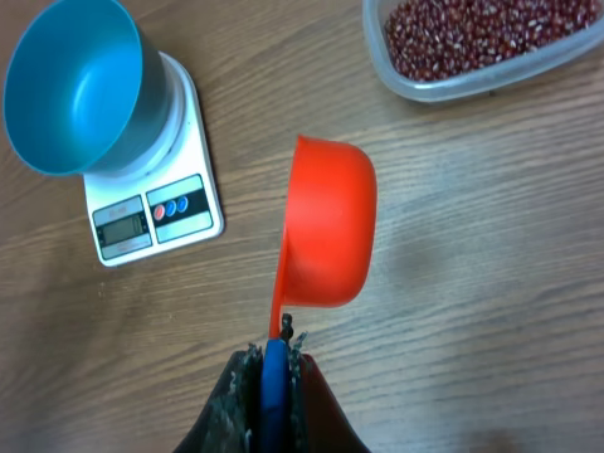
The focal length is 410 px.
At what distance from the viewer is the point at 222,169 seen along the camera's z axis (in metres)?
0.411

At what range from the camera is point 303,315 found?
370 millimetres

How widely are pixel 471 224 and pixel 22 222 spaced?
20.30 inches

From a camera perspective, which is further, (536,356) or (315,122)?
(315,122)

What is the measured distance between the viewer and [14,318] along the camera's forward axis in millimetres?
486

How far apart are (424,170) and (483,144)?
50mm

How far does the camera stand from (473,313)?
32.7 cm

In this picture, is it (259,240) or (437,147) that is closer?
(437,147)

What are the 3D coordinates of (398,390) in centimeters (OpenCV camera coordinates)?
(7.9, 13.5, 33.9)

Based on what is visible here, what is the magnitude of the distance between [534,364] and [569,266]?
0.255ft

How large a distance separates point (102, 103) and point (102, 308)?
223mm

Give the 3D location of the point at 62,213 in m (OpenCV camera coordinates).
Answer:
(-0.288, -0.016, 0.475)

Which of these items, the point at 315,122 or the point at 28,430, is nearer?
the point at 315,122

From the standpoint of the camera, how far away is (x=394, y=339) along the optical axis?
1.127 feet

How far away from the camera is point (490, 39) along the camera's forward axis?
0.962ft

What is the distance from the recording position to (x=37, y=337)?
0.471 meters

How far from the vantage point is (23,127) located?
383mm
